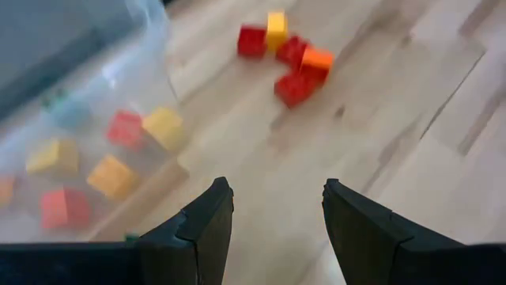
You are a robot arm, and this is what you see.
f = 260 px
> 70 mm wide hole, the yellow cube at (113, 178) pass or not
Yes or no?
yes
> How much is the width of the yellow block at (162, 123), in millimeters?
My estimate is 43 mm.
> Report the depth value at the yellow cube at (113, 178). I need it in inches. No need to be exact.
9 in, roughly.
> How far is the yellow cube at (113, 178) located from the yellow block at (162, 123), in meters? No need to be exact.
Best guess: 0.07 m.
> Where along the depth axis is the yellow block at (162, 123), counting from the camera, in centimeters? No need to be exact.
The camera is 25 cm from the yellow block at (162, 123).
